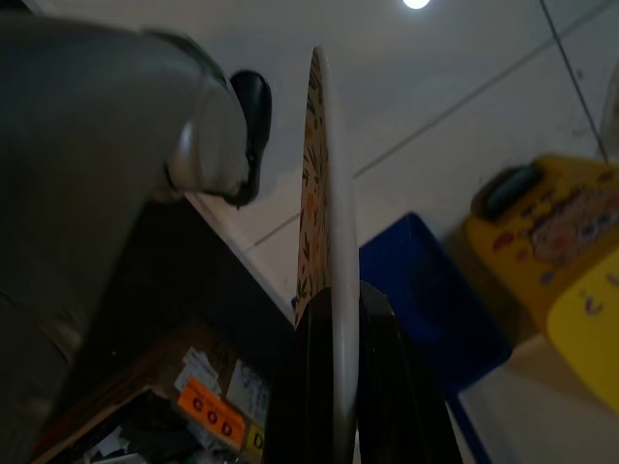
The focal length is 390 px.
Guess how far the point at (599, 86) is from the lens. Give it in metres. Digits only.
0.597
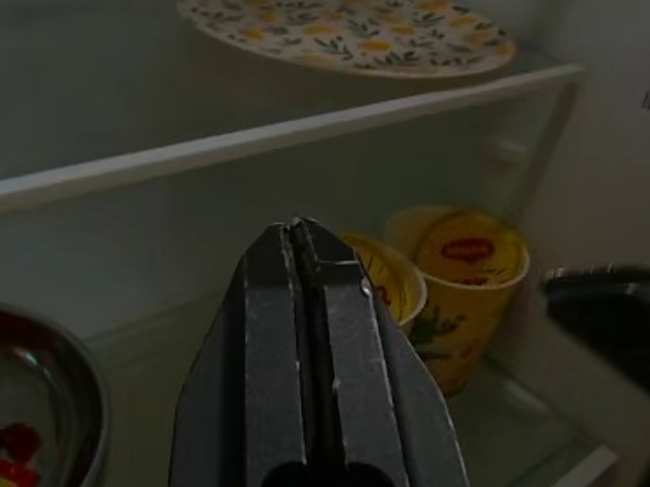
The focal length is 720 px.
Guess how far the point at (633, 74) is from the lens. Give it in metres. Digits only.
0.386
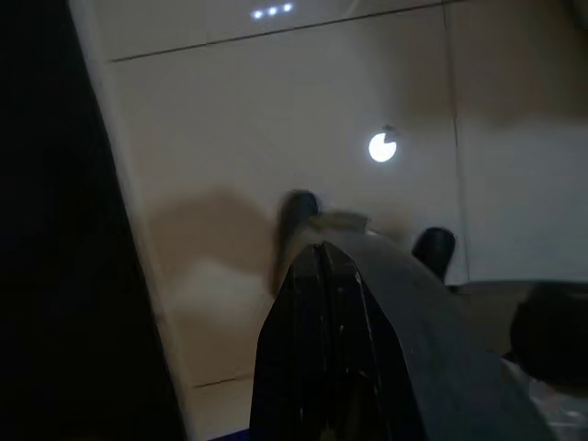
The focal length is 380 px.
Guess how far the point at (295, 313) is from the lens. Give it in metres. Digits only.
0.078
